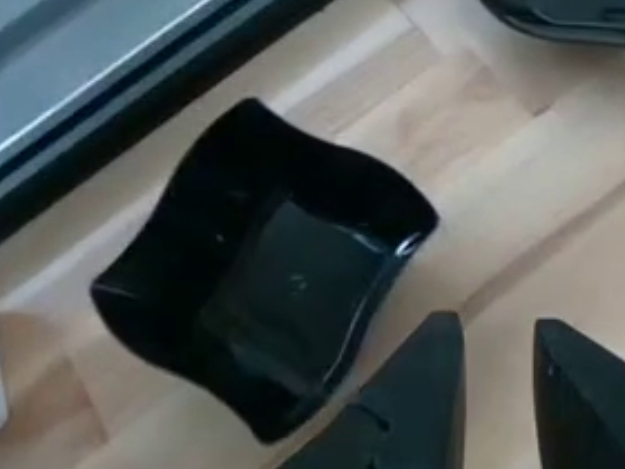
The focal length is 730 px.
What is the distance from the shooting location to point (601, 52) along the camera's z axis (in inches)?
9.73

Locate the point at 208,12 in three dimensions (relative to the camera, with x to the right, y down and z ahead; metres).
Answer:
(-0.039, -0.087, 0.291)

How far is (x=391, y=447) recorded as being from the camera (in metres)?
0.066

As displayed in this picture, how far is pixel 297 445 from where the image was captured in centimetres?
24.0

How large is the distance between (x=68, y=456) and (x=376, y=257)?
0.126m

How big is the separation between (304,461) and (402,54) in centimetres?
23.0

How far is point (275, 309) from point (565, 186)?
0.356 ft

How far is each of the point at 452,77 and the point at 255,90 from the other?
0.258ft

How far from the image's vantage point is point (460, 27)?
27.0 centimetres

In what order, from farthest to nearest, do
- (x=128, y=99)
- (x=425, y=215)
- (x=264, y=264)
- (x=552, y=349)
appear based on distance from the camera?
(x=128, y=99), (x=264, y=264), (x=425, y=215), (x=552, y=349)

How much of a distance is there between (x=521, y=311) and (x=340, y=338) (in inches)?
2.39

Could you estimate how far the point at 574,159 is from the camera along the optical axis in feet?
0.781

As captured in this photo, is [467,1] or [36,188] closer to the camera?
[467,1]

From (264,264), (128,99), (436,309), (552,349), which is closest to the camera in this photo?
(552,349)

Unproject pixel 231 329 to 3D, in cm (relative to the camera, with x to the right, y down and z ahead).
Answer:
(-2.7, 3.3, 26.0)

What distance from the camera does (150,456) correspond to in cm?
25.6

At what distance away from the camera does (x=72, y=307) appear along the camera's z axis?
0.286 metres

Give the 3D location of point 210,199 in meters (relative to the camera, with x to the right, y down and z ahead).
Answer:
(-0.032, -0.012, 0.249)

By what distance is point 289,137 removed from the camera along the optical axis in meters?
0.239

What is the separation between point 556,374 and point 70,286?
0.237m

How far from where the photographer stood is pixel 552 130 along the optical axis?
0.801 ft

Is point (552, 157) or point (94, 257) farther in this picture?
point (94, 257)
